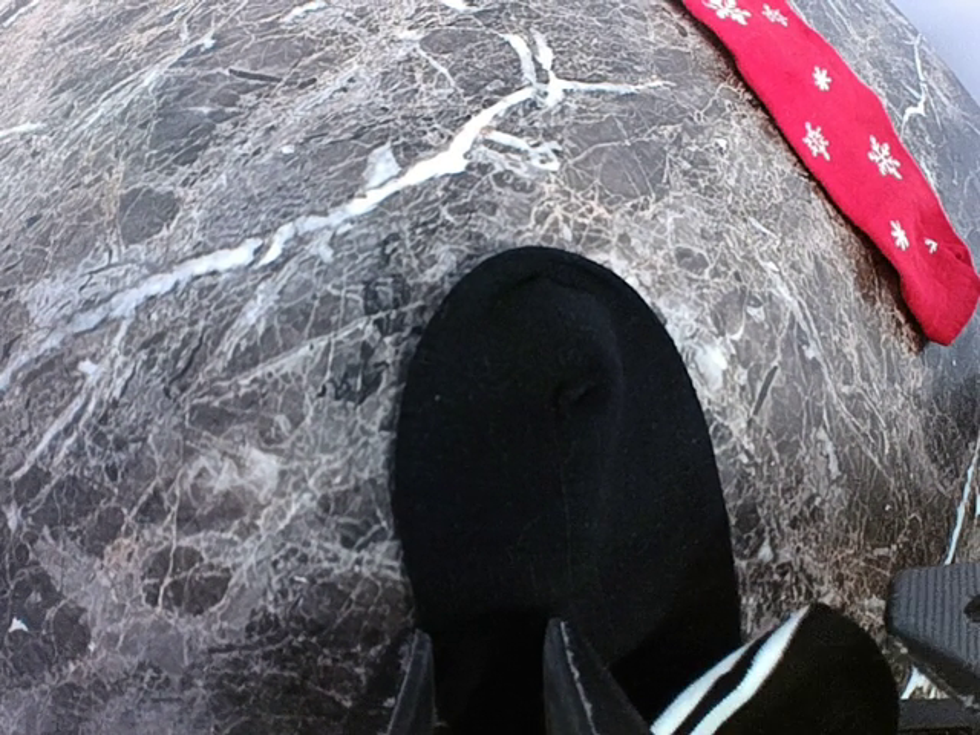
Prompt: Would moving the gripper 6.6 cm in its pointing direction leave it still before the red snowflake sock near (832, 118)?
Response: yes

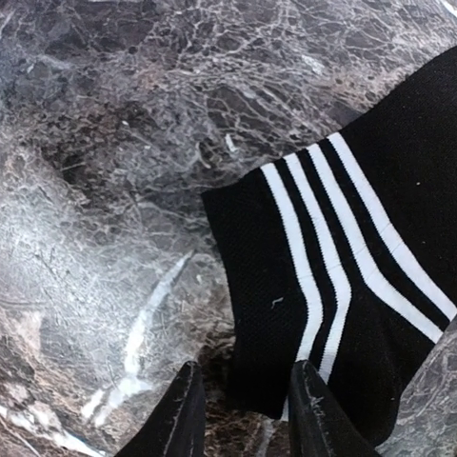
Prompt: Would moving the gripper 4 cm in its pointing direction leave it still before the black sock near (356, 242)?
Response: no

